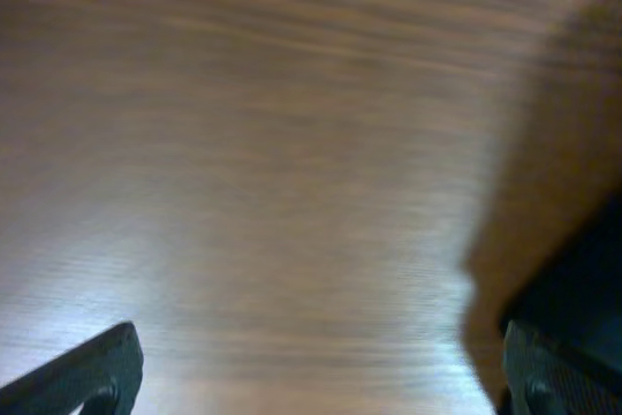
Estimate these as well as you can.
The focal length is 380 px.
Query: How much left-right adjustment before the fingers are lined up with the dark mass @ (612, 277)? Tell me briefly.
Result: Approximately 144mm right.
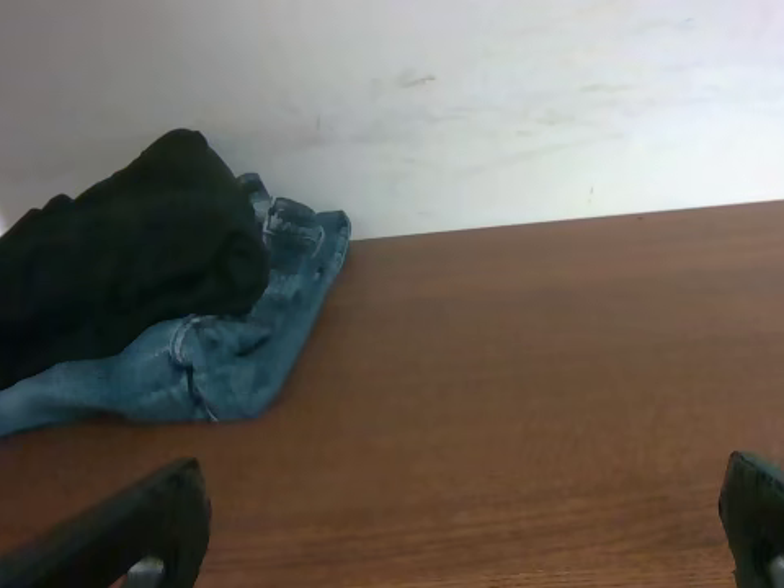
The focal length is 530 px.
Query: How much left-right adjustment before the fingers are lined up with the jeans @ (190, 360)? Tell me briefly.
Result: Approximately 178mm left.
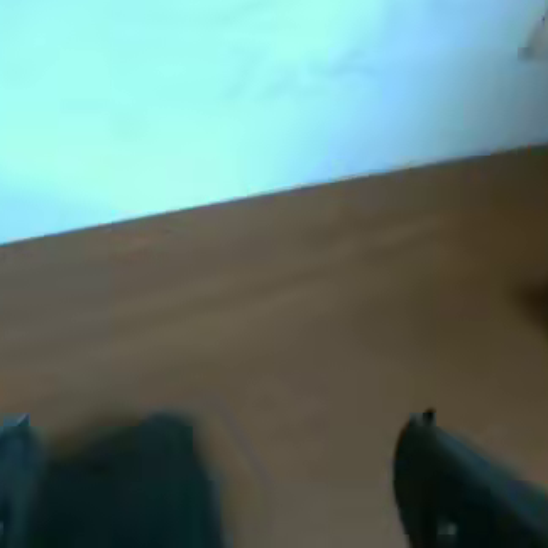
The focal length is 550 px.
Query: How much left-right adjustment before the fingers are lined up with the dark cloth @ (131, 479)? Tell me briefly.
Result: Approximately 54mm left.
